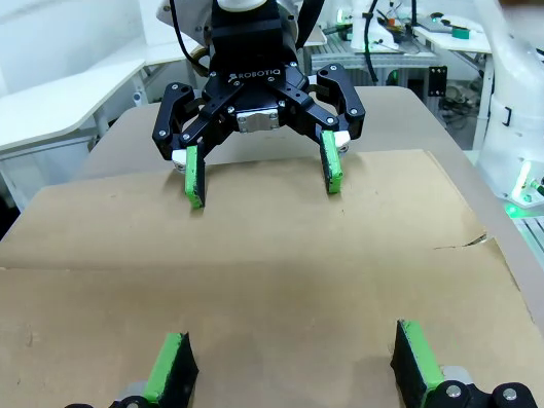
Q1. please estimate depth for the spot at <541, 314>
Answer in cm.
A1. Roughly 26.1 centimetres

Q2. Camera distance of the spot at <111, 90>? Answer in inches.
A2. Roughly 35.3 inches

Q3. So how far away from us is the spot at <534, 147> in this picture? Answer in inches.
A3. Roughly 21.1 inches

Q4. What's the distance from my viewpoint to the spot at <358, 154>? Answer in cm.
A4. Roughly 28.6 centimetres

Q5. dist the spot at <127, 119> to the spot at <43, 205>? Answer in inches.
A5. Roughly 18.0 inches

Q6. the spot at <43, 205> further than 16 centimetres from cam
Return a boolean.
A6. True

